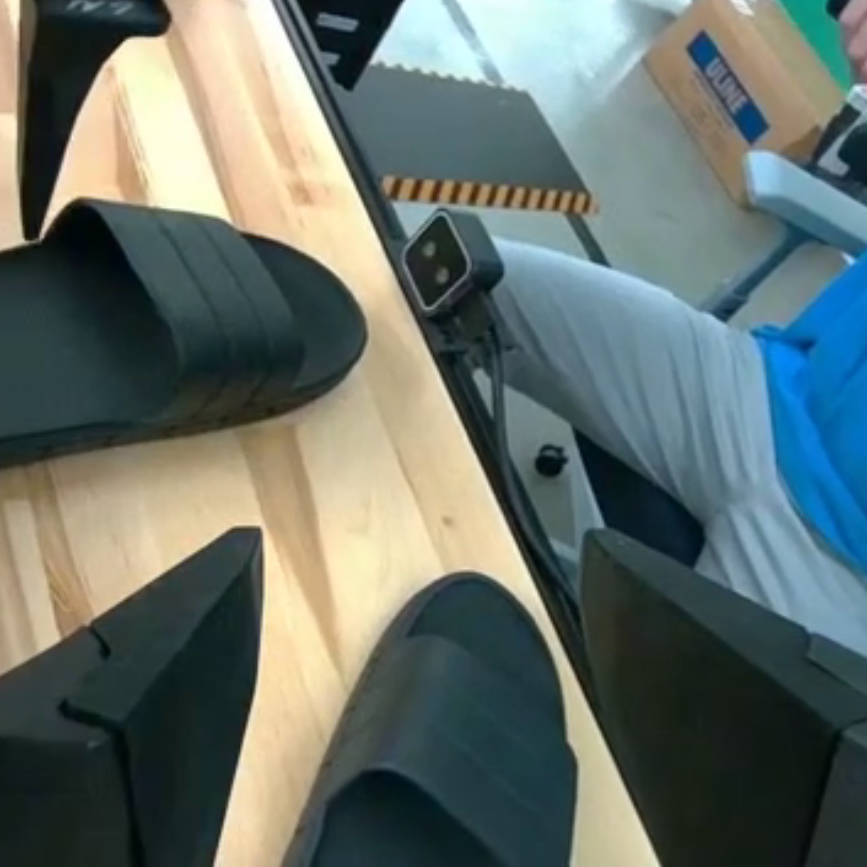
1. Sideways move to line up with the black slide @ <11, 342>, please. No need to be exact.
Estimate: 15 cm to the left.
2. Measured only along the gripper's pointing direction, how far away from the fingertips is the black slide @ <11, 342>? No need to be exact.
21 cm more.
